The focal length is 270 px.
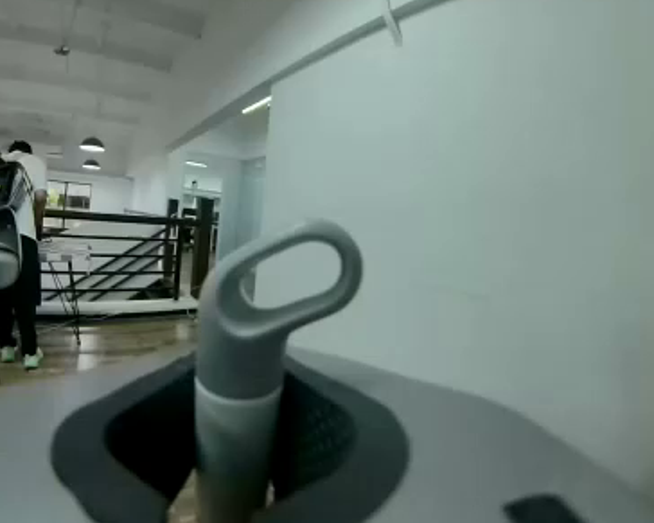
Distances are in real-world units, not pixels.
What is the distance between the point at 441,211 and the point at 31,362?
93.19 inches

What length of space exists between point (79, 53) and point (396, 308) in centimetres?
527.4

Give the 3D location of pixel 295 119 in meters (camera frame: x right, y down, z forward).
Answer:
(-0.163, -0.895, 1.577)

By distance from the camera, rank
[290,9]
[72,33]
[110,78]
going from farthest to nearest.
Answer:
1. [110,78]
2. [72,33]
3. [290,9]

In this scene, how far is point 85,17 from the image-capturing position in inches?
63.85

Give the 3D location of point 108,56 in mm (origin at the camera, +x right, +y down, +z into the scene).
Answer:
(-3128, -3077, 2436)

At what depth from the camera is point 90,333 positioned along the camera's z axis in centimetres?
168.6

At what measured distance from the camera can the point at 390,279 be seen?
125.2 cm

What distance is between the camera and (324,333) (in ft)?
4.968

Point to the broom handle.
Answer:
(243, 408)

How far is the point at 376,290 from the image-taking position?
4.276 feet

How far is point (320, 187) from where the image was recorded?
58.67 inches

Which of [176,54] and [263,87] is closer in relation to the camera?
[263,87]

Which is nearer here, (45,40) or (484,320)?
(484,320)

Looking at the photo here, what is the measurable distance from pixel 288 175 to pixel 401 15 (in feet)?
3.597

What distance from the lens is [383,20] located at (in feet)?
3.480

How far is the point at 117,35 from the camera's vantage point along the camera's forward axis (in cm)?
221.2

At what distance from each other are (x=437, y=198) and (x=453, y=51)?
0.613m
